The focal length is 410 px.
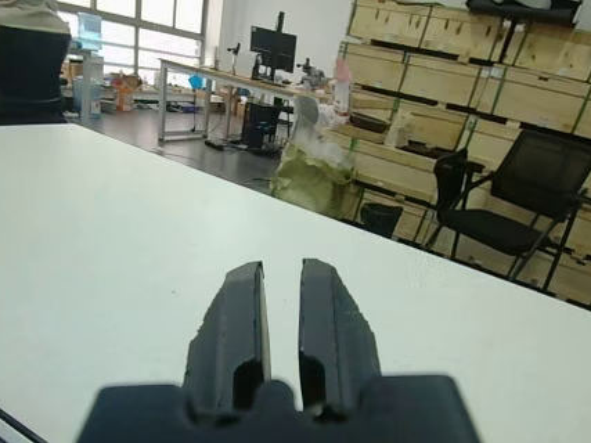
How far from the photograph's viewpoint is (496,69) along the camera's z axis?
9.023 feet

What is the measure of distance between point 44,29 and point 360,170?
197.6 cm

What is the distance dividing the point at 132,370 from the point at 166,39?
5757 mm

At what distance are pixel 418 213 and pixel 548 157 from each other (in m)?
0.776

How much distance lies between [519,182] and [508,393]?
2305 millimetres

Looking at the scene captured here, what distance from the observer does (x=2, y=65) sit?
2.035 m

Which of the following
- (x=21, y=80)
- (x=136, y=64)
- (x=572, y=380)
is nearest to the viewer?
(x=572, y=380)

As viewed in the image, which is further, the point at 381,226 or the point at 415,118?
the point at 415,118

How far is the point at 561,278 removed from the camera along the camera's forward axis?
253.4 cm

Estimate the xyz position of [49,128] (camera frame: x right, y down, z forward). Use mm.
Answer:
(-536, -201, 923)

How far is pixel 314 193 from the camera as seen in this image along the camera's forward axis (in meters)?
2.684

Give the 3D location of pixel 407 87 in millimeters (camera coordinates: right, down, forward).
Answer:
(805, -944, 3173)

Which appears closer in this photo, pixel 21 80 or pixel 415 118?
pixel 21 80

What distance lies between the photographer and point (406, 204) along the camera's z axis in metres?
2.825

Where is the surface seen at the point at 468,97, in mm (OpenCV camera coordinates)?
(1143, -804, 2914)

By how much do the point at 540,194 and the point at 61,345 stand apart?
248.6 centimetres

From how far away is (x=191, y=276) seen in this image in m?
0.421

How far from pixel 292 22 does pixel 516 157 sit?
291.0 centimetres

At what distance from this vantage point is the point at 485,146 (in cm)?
272.4

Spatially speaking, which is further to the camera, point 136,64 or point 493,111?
point 136,64

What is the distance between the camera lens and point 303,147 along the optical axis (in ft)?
9.044

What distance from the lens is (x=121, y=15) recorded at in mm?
4872

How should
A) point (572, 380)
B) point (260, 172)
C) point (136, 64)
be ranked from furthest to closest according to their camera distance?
1. point (136, 64)
2. point (260, 172)
3. point (572, 380)
